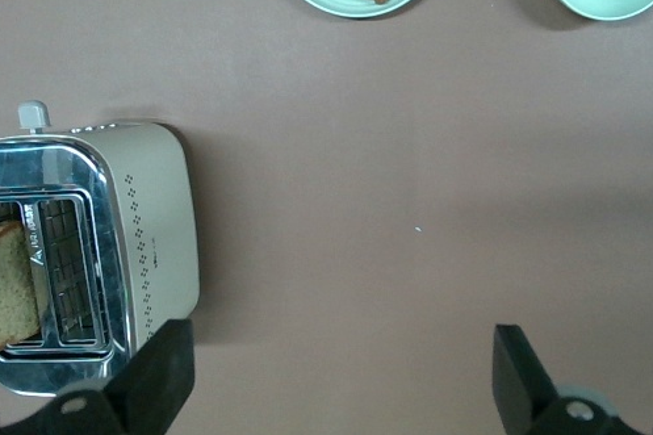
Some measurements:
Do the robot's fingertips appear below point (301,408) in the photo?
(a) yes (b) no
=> (b)
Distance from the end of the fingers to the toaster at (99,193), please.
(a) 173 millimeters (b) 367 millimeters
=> (b)
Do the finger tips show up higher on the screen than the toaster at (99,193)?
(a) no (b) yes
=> (a)
